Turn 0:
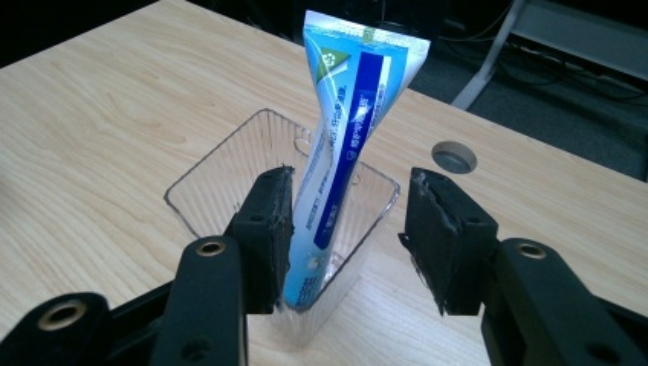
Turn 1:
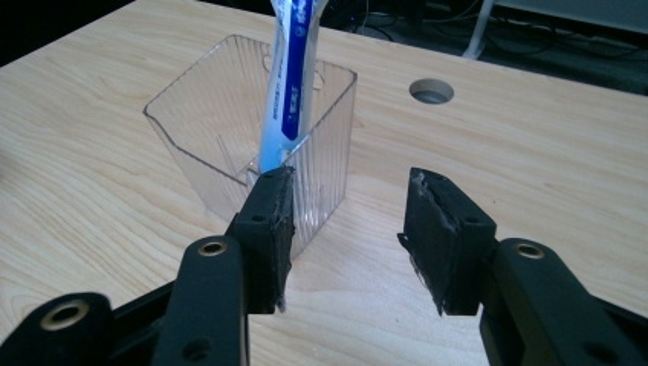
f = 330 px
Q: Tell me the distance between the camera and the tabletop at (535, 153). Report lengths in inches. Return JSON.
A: {"result_in": 12.1}
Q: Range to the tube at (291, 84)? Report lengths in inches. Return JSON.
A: {"result_in": 7.2}
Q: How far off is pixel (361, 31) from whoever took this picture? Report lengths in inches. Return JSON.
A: {"result_in": 68.3}
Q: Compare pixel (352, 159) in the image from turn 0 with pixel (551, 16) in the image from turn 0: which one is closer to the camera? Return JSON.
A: {"result": "pixel (352, 159) in the image from turn 0"}
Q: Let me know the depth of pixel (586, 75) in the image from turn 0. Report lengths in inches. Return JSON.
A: {"result_in": 63.5}
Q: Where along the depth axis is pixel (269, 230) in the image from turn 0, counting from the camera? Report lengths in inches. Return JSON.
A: {"result_in": 2.9}
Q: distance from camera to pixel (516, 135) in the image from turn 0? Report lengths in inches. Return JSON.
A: {"result_in": 15.4}
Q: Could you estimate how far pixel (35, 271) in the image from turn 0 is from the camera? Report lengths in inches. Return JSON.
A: {"result_in": 10.6}
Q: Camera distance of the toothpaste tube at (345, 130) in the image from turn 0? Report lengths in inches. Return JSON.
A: {"result_in": 6.0}
